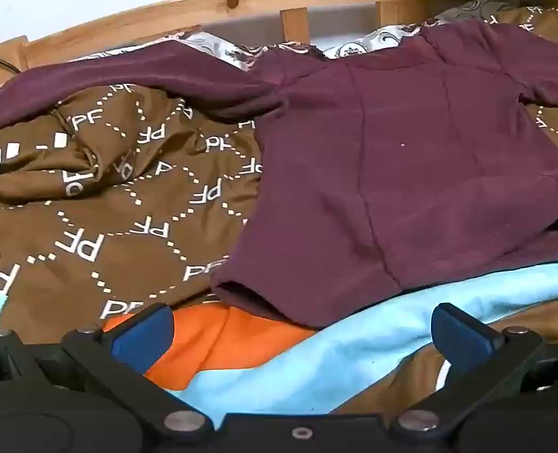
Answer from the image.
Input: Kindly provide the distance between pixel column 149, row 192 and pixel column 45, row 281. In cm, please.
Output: ~14.4 centimeters
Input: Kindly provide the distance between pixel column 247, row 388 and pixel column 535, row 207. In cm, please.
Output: ~22.1 centimeters
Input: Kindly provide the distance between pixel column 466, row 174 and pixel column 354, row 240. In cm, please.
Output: ~15.1 centimeters
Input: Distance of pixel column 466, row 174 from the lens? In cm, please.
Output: ~35.4 centimeters
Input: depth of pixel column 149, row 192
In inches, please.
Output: ~14.2 inches
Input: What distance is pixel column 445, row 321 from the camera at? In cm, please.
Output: ~11.8 centimeters
